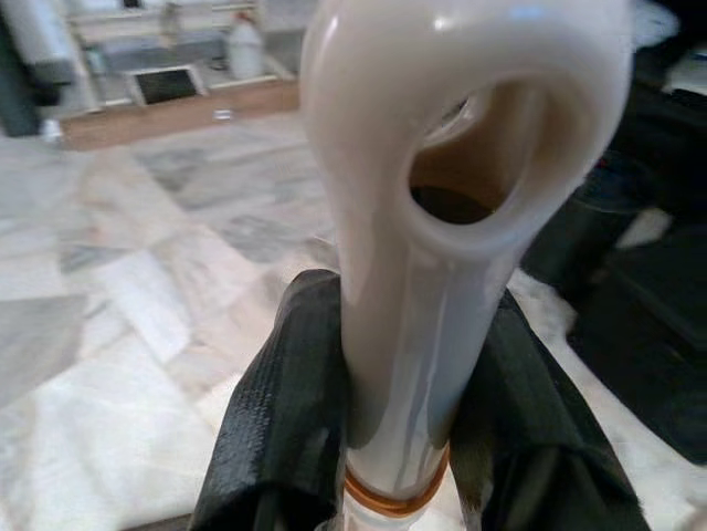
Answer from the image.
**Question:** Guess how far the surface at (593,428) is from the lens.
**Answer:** 64 millimetres

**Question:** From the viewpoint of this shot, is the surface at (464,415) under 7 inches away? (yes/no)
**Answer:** yes

